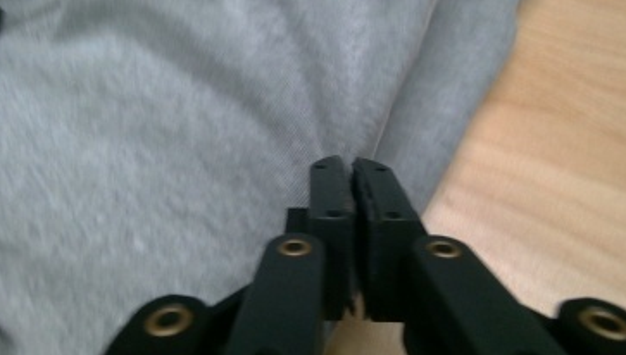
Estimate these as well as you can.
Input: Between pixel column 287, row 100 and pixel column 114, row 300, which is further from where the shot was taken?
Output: pixel column 287, row 100
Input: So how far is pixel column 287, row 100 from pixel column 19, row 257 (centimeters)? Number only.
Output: 8.6
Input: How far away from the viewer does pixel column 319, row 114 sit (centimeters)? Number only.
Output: 11.8
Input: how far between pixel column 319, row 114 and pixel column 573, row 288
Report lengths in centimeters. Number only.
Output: 9.1
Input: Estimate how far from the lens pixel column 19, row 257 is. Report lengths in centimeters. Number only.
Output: 9.8
